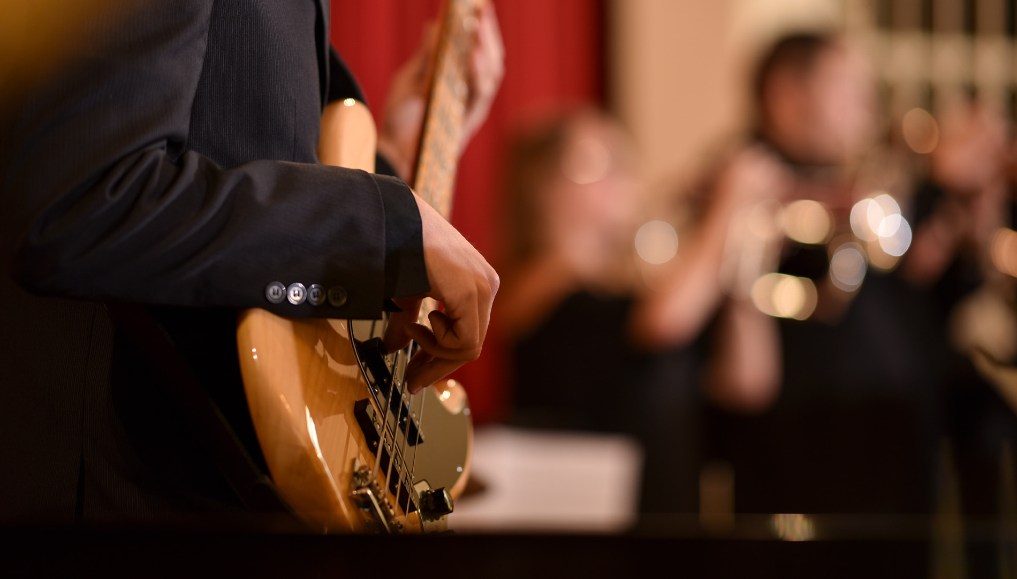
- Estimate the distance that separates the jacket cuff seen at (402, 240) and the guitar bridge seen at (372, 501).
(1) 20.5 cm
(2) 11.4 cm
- (1)
